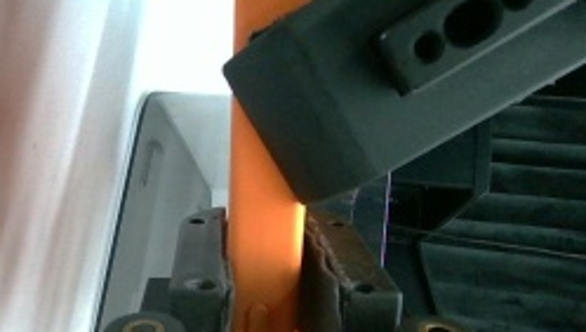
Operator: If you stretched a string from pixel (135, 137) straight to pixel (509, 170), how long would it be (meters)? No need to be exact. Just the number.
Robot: 2.3
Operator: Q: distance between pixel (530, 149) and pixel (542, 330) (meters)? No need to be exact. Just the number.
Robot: 0.7
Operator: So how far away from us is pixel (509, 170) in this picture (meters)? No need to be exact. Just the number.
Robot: 2.3
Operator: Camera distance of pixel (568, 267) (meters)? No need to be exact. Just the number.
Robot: 2.2
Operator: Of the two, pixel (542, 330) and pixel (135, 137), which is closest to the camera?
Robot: pixel (135, 137)
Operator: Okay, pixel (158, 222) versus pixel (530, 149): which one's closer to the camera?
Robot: pixel (158, 222)
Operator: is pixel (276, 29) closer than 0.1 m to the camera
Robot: Yep.
